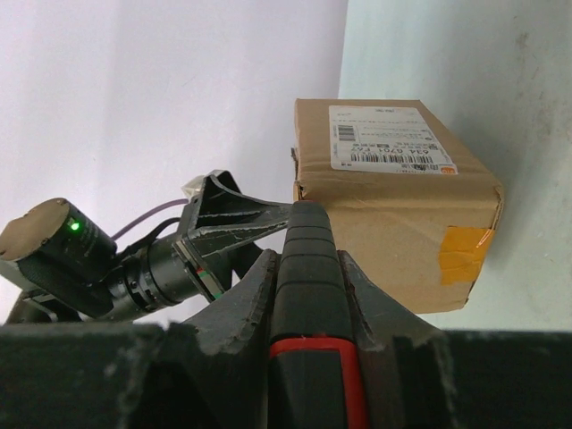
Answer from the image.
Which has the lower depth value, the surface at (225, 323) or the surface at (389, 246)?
surface at (225, 323)
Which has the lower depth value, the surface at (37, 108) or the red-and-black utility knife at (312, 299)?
red-and-black utility knife at (312, 299)
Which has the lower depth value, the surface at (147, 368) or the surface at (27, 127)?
surface at (147, 368)
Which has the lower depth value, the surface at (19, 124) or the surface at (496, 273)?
surface at (496, 273)
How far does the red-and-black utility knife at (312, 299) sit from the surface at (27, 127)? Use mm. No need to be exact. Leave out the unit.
794
